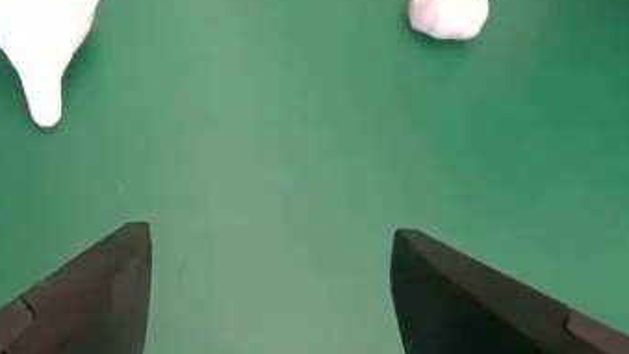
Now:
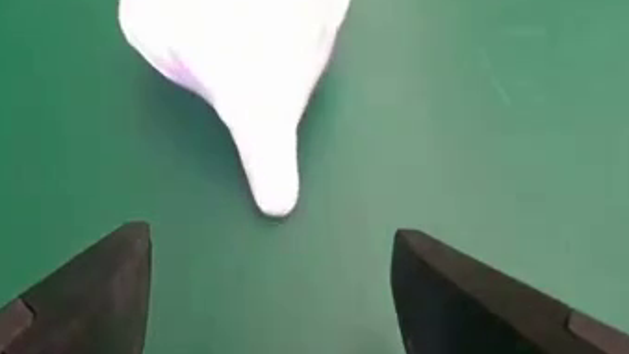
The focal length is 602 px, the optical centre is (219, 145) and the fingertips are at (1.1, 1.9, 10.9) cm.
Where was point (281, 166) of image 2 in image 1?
[50, 94]
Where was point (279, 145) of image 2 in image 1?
[49, 81]
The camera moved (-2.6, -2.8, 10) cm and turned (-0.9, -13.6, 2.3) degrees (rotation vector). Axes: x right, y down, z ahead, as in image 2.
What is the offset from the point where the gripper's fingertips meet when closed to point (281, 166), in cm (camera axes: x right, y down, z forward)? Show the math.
Same point in image 1: (50, 94)
Lens distortion: small
Without the rotation = (50, 94) rotated by (0.9, 13.6, -2.3) degrees = (195, 90)
Parallax in x = 195 − 281 = -86 px
Pixels from centre = 195 − 219 = -24 px
Depth = (focal length × move right − pixels from centre × move ahead) ÷ parallax = (602 × (-2.6) − (-24) × 10) ÷ (-86) = (-1565.2 − (-240)) ÷ (-86) = -1325.2 ÷ (-86) = 15.4 cm
Right of the camera = (x − centre x) × depth ÷ focal length = (281 − 219) × 15.4 ÷ 602 = 1.6 cm
Down from the camera = (y − centre y) × depth ÷ focal length = (166 − 145) × 15.4 ÷ 602 = 0.5 cm
Offset = (right, down, depth) − fingertips = (1.6, 0.5, 15.4) − (1.1, 1.9, 10.9) = (0.5, -1.4, 4.5) cm
Between the fingers? no
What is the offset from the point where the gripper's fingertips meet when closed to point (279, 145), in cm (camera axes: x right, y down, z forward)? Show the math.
Same point in image 1: (49, 81)
Lens distortion: small
Without the rotation = (49, 81) rotated by (0.9, 13.6, -2.3) degrees = (194, 78)
Parallax in x = 194 − 279 = -85 px
Pixels from centre = 194 − 219 = -25 px
Depth = (focal length × move right − pixels from centre × move ahead) ÷ parallax = (602 × (-2.6) − (-25) × 10) ÷ (-85) = (-1565.2 − (-250)) ÷ (-85) = -1315.2 ÷ (-85) = 15.5 cm
Right of the camera = (x − centre x) × depth ÷ focal length = (279 − 219) × 15.5 ÷ 602 = 1.5 cm
Down from the camera = (y − centre y) × depth ÷ focal length = (145 − 145) × 15.5 ÷ 602 = 0.0 cm
Offset = (right, down, depth) − fingertips = (1.5, 0.0, 15.5) − (1.1, 1.9, 10.9) = (0.4, -1.9, 4.6) cm
Between the fingers? no
